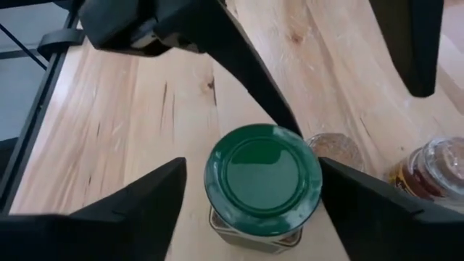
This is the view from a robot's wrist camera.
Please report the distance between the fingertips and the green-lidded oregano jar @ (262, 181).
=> approximately 2.1 cm
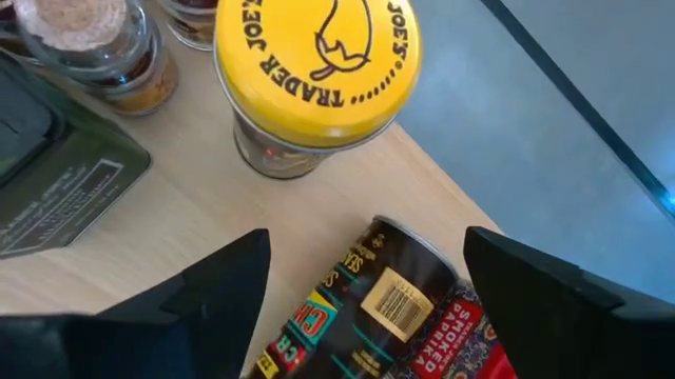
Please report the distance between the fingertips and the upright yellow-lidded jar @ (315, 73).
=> approximately 5.8 cm
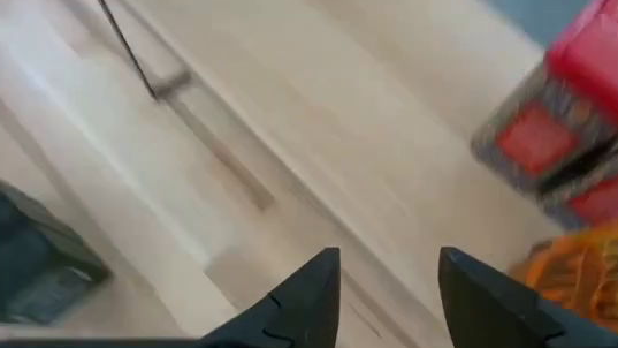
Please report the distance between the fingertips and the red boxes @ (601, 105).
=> approximately 11.2 cm
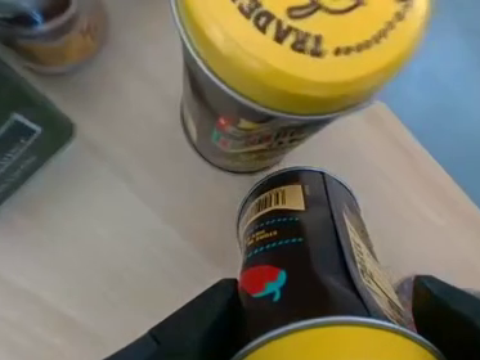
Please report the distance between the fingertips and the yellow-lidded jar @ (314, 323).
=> approximately 3.9 cm
